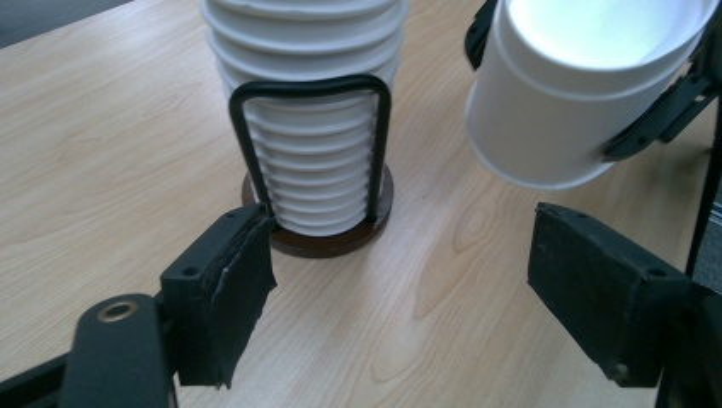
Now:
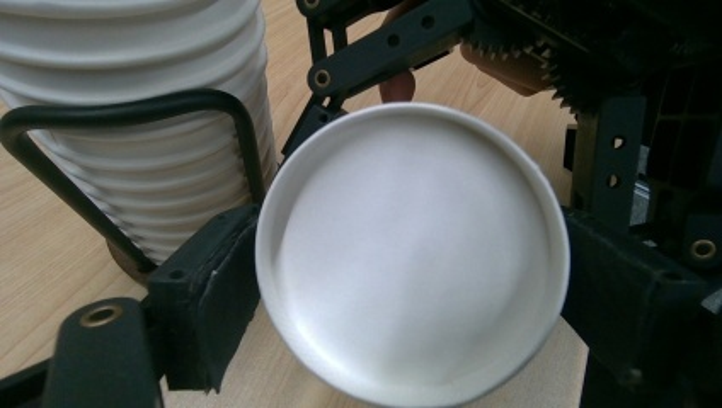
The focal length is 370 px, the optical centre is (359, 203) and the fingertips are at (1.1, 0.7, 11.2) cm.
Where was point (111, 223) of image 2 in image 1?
[263, 184]
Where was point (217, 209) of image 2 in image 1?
[342, 176]
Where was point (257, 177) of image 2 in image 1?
[381, 151]
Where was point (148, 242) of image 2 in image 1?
[284, 202]
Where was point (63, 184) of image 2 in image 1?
[247, 145]
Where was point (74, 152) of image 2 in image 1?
[261, 119]
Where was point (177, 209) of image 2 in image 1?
[315, 173]
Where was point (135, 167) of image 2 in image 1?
[299, 133]
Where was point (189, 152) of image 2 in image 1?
[340, 124]
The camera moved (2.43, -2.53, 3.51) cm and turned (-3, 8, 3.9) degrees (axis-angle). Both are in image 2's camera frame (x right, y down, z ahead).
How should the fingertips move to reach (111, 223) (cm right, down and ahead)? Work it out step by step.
Same point in image 1: (263, 184)
Lens distortion: small
Corrected for the turn = (263, 184) rotated by (3, -8, -3.9) degrees = (203, 172)
Parallax in x = 203 - 111 = 92 px
Pixels from centre = 203 - 359 = -156 px
Depth = (focal length * move right - pixels from centre * move ahead) / parallax = (370 * 2.43 - (-156) * 3.51) / 92 = (899.1 - (-547.56)) / 92 = 1446.66 / 92 = 15.7 cm
Right of the camera = (x - centre x) * depth / focal length = (111 - 359) * 15.7 / 370 = -10.5 cm
Down from the camera = (y - centre y) * depth / focal length = (223 - 203) * 15.7 / 370 = 0.8 cm
Offset = (right, down, depth) - fingertips = (-10.5, 0.8, 15.7) - (1.1, 0.7, 11.2) = (-11.6, 0.1, 4.5) cm
Would the fingertips close on that exact spot? no
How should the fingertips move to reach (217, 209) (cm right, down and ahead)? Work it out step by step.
Same point in image 1: (342, 176)
Lens distortion: small
Corrected for the turn = (342, 176) rotated by (3, -8, -3.9) degrees = (287, 159)
Parallax in x = 287 - 217 = 70 px
Pixels from centre = 287 - 359 = -72 px
Depth = (focal length * move right - pixels from centre * move ahead) / parallax = (370 * 2.43 - (-72) * 3.51) / 70 = (899.1 - (-252.72)) / 70 = 1151.82 / 70 = 16.5 cm
Right of the camera = (x - centre x) * depth / focal length = (217 - 359) * 16.5 / 370 = -6.3 cm
Down from the camera = (y - centre y) * depth / focal length = (209 - 203) * 16.5 / 370 = 0.3 cm
Offset = (right, down, depth) - fingertips = (-6.3, 0.3, 16.5) - (1.1, 0.7, 11.2) = (-7.4, -0.4, 5.3) cm
Would the fingertips close on that exact spot? no
